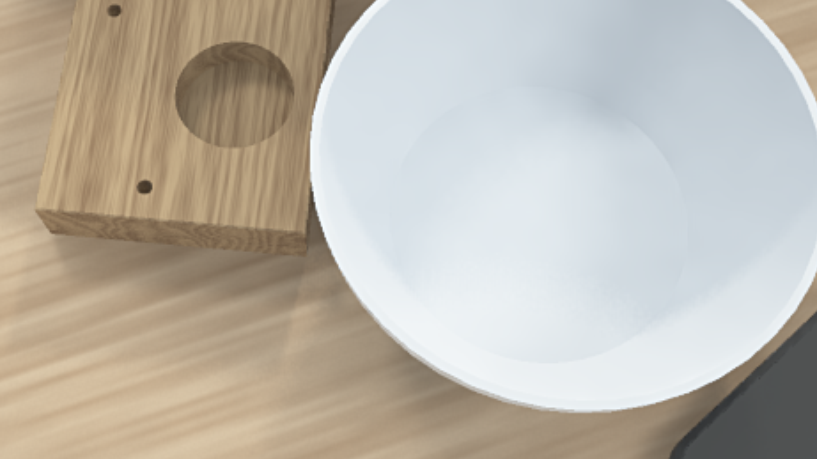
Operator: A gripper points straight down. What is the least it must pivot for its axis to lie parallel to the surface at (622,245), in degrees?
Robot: 90
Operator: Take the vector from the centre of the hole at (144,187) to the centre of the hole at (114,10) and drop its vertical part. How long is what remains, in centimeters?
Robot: 6
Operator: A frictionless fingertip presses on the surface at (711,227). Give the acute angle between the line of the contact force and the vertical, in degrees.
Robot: 55
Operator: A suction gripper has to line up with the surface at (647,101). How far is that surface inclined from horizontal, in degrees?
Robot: 55
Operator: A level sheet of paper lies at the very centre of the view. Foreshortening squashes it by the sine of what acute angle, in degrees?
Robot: 68
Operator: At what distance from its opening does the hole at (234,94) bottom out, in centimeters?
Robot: 1
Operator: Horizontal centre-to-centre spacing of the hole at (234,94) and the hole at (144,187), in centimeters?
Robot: 4
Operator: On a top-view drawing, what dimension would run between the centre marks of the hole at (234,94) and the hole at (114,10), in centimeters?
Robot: 5
